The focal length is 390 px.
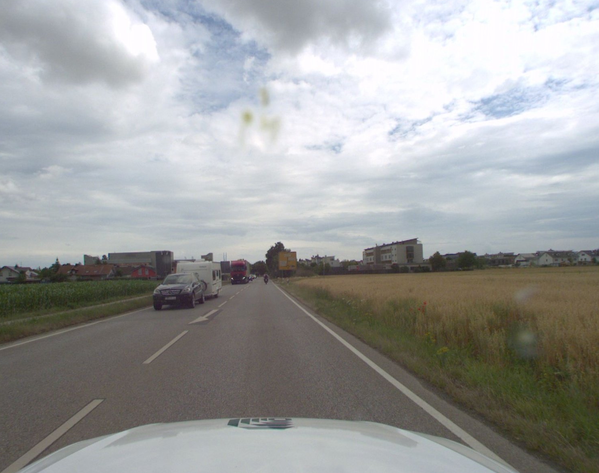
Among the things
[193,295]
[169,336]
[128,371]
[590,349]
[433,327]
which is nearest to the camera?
[590,349]

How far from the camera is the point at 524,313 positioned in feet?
25.2

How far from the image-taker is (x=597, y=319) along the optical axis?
19.0 feet

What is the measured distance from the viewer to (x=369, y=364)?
652cm

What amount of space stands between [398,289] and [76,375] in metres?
11.7

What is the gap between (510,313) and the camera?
9077 mm

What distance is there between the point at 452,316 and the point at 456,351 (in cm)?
143

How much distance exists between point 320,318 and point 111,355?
7427 millimetres

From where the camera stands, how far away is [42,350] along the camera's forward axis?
768 cm

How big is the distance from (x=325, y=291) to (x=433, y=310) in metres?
12.4

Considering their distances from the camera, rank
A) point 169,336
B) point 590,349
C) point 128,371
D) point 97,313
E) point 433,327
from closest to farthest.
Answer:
point 590,349, point 128,371, point 433,327, point 169,336, point 97,313

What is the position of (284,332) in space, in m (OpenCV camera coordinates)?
(-0.41, 2.42, 9.76)

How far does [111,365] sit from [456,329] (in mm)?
6296

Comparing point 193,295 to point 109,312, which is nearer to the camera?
point 109,312

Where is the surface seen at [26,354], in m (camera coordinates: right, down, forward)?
(-5.70, 2.41, 7.38)

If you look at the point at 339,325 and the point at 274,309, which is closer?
the point at 339,325

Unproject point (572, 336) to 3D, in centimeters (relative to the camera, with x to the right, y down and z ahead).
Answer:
(358, 135, 558)

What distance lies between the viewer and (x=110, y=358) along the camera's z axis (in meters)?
6.84

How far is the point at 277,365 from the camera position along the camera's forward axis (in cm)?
625

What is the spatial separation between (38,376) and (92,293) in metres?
26.5

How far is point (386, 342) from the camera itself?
26.2 feet

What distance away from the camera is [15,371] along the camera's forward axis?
5.86 meters

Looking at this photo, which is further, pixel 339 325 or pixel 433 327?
pixel 339 325
